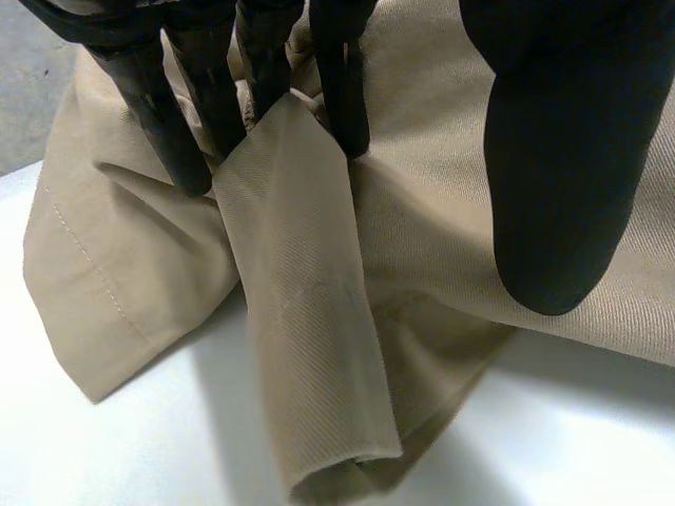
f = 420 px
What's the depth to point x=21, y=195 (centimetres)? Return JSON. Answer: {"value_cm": 45.6}
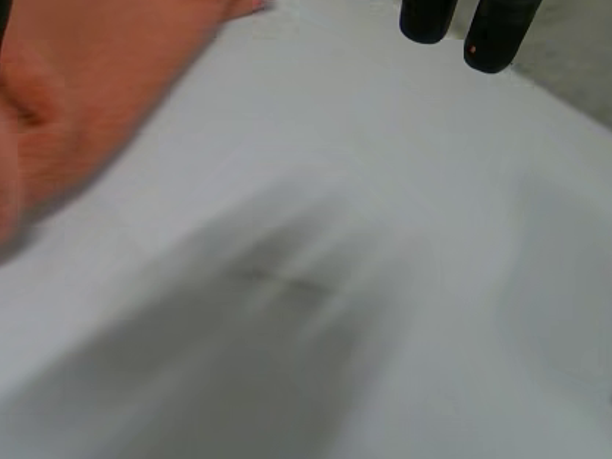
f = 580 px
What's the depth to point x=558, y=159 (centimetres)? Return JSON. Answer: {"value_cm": 50.5}
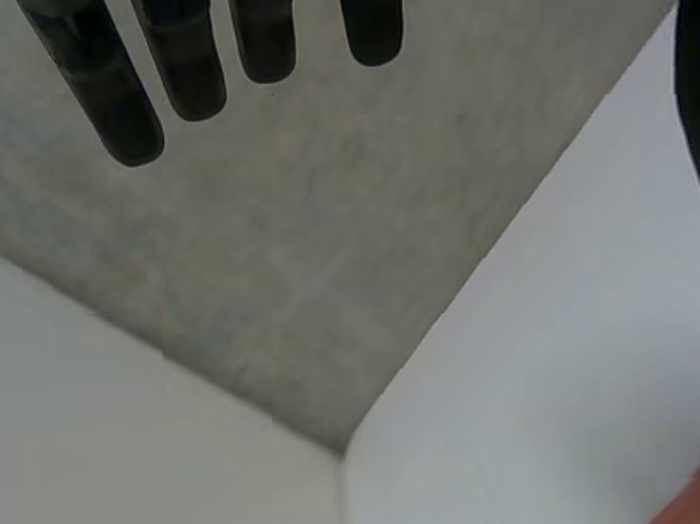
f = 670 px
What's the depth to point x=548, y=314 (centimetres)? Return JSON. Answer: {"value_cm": 46.7}
